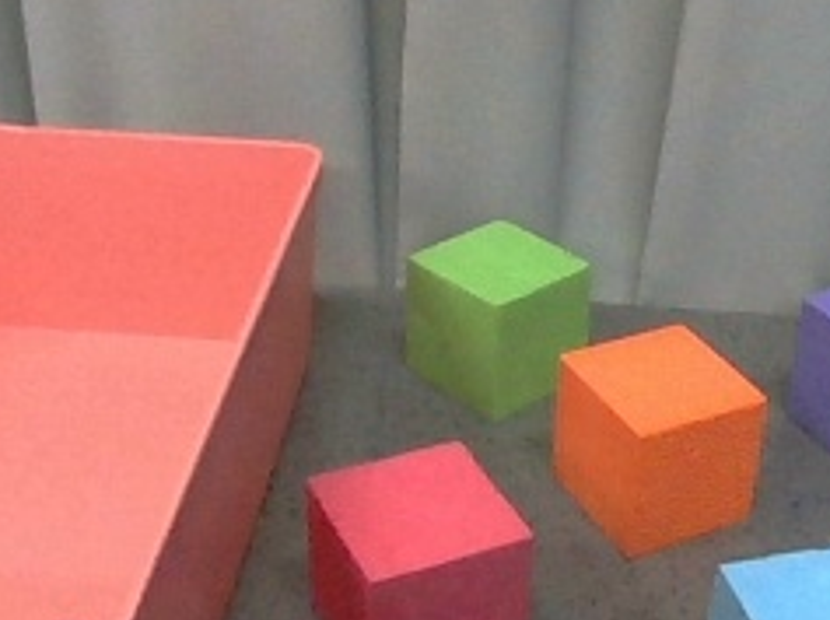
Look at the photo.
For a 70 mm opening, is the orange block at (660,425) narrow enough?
no

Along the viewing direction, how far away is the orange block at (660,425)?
527 mm

